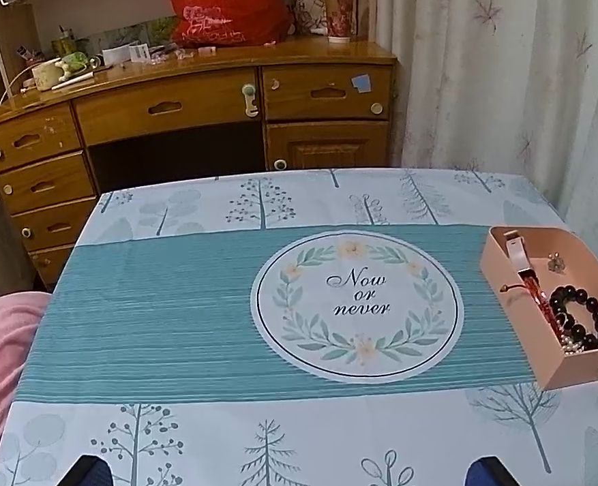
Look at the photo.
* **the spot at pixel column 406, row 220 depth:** 50 cm
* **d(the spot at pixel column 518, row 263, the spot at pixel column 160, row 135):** 107 cm
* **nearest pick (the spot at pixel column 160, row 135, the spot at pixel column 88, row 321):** the spot at pixel column 88, row 321
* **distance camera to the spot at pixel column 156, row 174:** 127 cm
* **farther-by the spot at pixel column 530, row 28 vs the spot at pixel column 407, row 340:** 20 cm
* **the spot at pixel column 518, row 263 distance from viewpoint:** 36 cm
